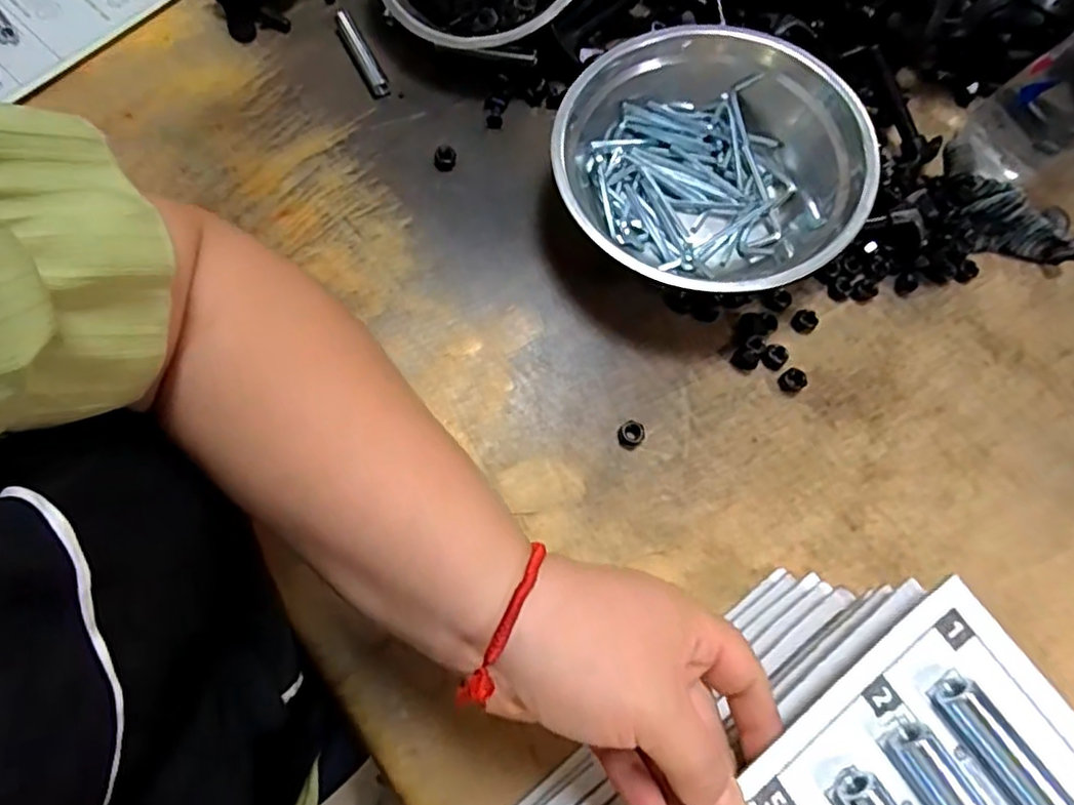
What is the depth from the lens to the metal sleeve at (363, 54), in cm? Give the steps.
Opposite edges: (336, 11), (386, 97)
Actual size across the line of sight ≈ 8.6 cm
Apparent size = √((386 - 336)² + (97 - 11)²) = 99 px
Focal length ≈ 630 px
Depth = focal length · actual size / apparent size = 630 · 8.6 / 99 = 54.7 cm
